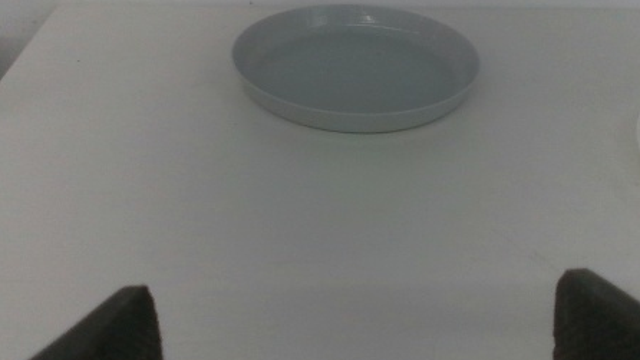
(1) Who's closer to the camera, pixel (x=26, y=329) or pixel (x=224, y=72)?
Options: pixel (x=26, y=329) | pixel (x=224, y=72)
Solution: pixel (x=26, y=329)
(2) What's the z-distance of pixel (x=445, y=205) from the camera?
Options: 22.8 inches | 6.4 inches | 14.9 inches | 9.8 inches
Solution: 14.9 inches
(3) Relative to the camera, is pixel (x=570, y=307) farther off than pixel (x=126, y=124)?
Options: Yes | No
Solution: No
